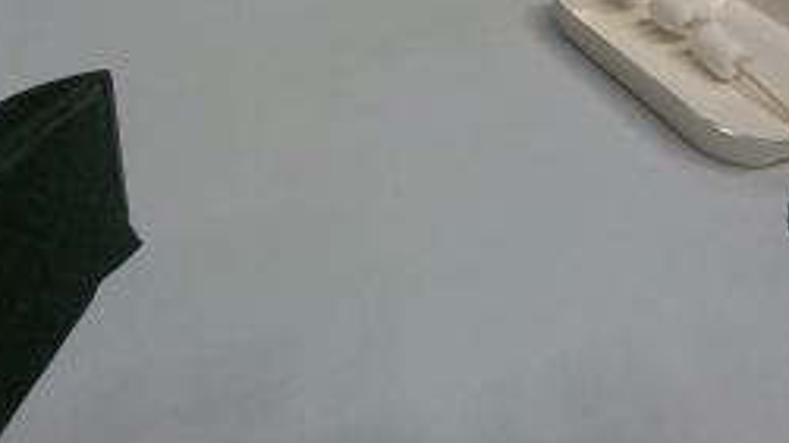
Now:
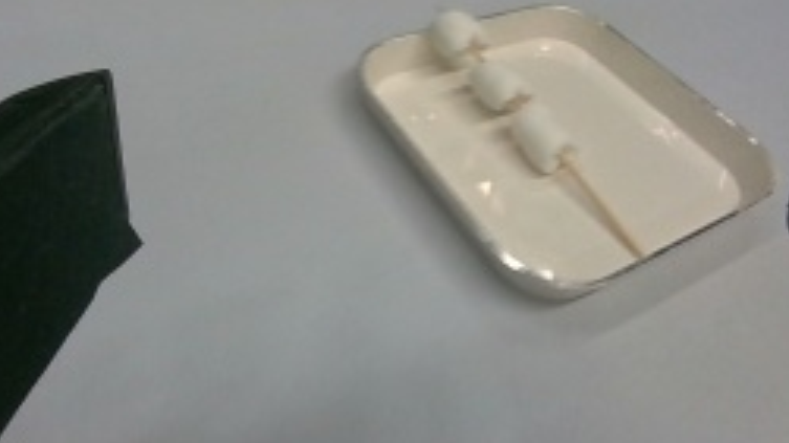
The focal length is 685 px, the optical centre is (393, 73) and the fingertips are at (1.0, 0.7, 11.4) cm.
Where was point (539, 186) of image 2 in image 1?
[720, 90]
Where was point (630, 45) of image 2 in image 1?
out of view
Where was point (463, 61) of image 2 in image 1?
out of view
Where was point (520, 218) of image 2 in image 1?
[709, 106]
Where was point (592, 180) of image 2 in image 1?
[768, 86]
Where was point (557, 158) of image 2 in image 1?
[736, 66]
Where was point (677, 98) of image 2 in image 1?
out of view
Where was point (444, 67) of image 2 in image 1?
[623, 7]
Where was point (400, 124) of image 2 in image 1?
[599, 34]
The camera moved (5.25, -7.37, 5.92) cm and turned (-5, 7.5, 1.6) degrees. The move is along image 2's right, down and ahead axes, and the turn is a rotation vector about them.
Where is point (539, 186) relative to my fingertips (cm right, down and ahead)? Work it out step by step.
In image 1: (720, 90)
Lens distortion: small
Corrected for the turn = (720, 90) rotated by (5, -7.5, -1.6) degrees = (616, 23)
Shift in y = 23 − 186 = -163 px
Pixels from centre = 23 − 73 = -50 px
Depth = (focal length × move down − pixels from centre × move ahead) / shift = (685 × (-7.37) − (-50) × 5.92) / (-163) = (-5048.45 − (-296)) / (-163) = -4752.45 / (-163) = 29.2 cm
Right of the camera = (x − centre x) × depth / focal length = (539 − 393) × 29.2 / 685 = 6.2 cm
Down from the camera = (y − centre y) × depth / focal length = (186 − 73) × 29.2 / 685 = 4.8 cm
Offset = (right, down, depth) − fingertips = (6.2, 4.8, 29.2) − (1.0, 0.7, 11.4) = (5.2, 4.1, 17.8) cm
If I closed now, would that point be between the fingertips? no
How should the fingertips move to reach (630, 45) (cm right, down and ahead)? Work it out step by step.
In image 1: out of view, so can't triangulate
Depth by eye ≈ 35.6 cm
Right of the camera = (x − centre x) × depth / focal length = (630 − 393) × 35.6 / 685 = 12.3 cm
Down from the camera = (y − centre y) × depth / focal length = (45 − 73) × 35.6 / 685 = -1.5 cm
Offset = (right, down, depth) − fingertips = (12.3, -1.5, 35.6) − (1.0, 0.7, 11.4) = (11.3, -2.2, 24.2) cm
If I closed now, would that point be between the fingertips? no
